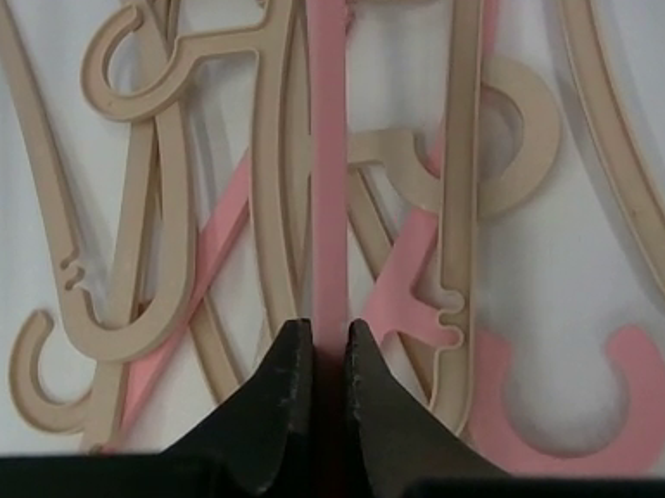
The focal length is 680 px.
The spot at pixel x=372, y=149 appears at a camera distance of 315 mm.
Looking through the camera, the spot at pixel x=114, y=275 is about 352 mm away.
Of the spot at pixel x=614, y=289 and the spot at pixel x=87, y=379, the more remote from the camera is the spot at pixel x=87, y=379.
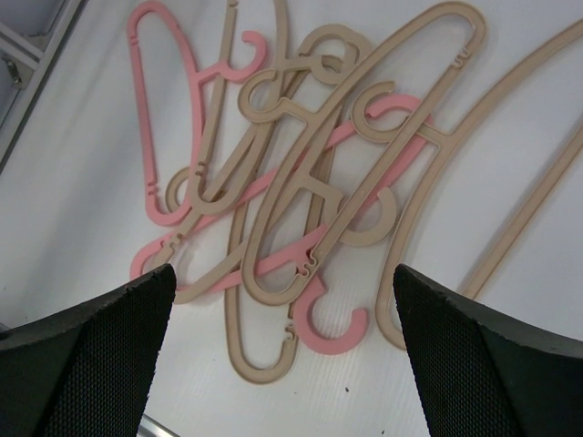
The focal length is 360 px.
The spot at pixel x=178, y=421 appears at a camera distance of 413 mm.
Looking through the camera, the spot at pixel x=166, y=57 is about 577 mm away.
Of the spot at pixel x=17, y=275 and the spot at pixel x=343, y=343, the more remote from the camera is the spot at pixel x=17, y=275.
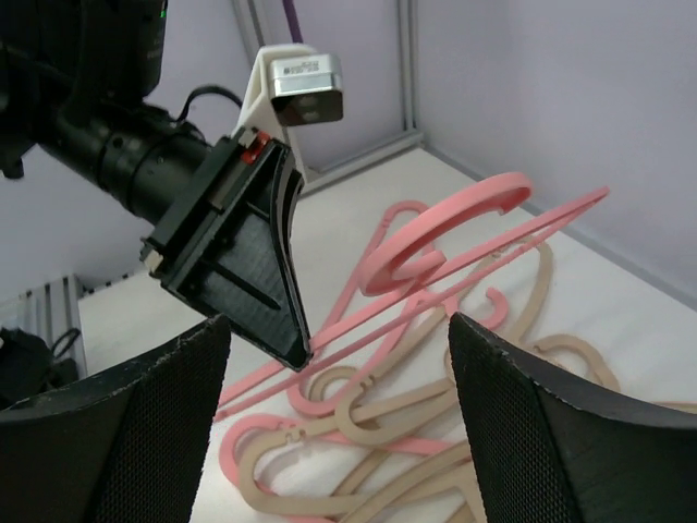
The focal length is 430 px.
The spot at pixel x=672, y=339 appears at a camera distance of 503 mm.
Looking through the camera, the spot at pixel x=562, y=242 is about 647 mm away.
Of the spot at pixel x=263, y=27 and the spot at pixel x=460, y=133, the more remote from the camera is the spot at pixel x=460, y=133.
